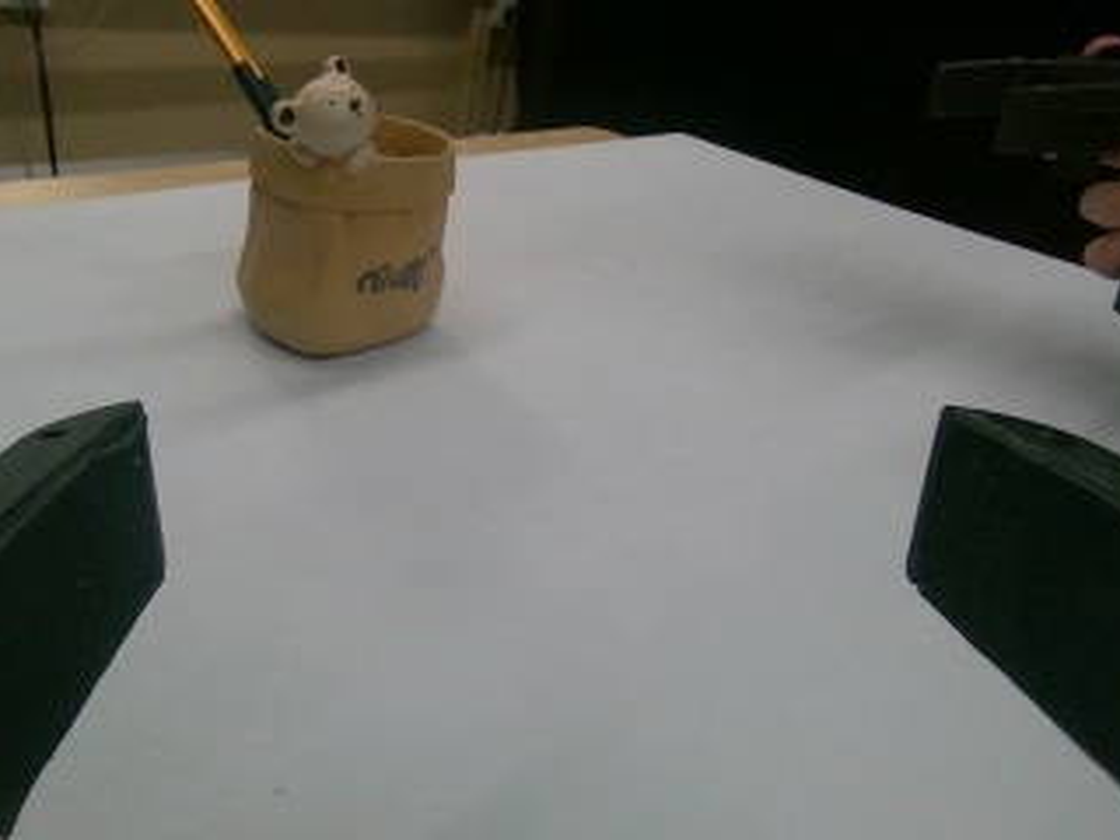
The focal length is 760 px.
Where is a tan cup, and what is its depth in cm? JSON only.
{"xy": [344, 236], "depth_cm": 27.2}
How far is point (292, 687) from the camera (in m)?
0.177
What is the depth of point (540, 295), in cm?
37.6
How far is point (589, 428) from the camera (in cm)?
28.3
